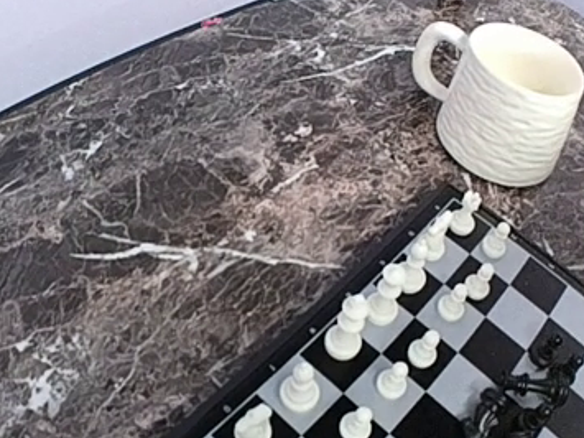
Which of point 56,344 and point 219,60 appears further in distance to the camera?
point 219,60

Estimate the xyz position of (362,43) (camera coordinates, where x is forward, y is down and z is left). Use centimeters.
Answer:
(51.5, -16.4, -7.0)

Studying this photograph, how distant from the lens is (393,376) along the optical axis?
0.268 m

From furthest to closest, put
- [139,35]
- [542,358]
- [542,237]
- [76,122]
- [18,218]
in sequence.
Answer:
[139,35]
[76,122]
[542,237]
[18,218]
[542,358]

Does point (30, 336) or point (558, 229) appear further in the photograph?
point (558, 229)

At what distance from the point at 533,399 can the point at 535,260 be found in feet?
0.318

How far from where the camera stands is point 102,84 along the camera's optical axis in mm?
453

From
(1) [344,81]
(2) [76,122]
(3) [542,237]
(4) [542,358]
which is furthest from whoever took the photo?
(1) [344,81]

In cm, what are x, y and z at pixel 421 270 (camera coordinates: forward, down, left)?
(32.5, 2.9, -7.6)

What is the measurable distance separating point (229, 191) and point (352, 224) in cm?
8.6

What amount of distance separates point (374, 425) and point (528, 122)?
0.741ft

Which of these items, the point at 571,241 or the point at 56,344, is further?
the point at 571,241

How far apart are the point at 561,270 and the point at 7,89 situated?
0.459 meters

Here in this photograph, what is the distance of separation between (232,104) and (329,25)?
6.18 inches

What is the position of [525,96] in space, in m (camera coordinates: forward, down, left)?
(0.350, -0.082, -0.156)

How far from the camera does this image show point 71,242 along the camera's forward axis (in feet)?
1.136

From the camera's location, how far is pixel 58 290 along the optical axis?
12.67 inches

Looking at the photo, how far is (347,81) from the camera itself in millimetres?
475

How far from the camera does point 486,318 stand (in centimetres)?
31.5

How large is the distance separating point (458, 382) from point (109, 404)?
0.619ft

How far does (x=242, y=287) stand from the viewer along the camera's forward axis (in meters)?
0.335

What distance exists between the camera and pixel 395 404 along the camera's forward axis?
278 millimetres

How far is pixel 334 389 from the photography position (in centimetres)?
28.0
